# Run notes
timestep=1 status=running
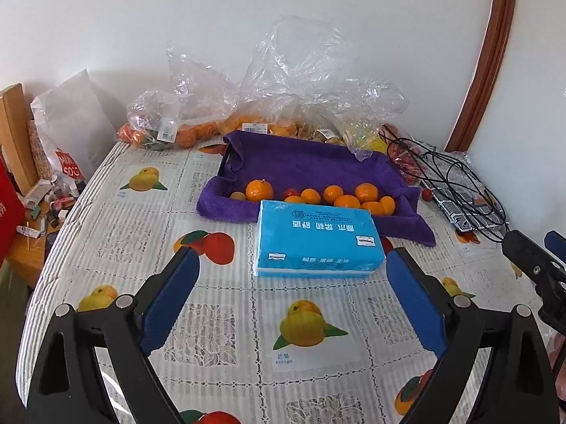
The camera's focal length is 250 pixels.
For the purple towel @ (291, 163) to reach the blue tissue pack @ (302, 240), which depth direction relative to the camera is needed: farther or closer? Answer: closer
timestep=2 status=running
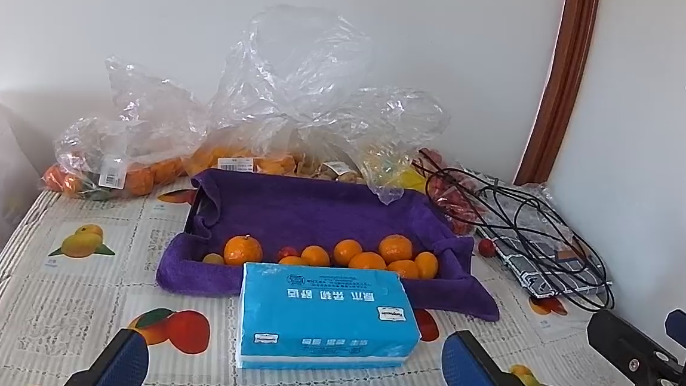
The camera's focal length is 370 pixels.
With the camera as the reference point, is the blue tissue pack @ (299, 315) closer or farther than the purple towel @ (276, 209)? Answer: closer
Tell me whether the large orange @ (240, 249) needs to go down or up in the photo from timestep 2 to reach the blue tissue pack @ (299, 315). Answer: down
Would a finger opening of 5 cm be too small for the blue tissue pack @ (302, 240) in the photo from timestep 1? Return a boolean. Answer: true
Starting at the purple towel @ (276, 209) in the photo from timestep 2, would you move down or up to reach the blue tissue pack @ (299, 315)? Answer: down
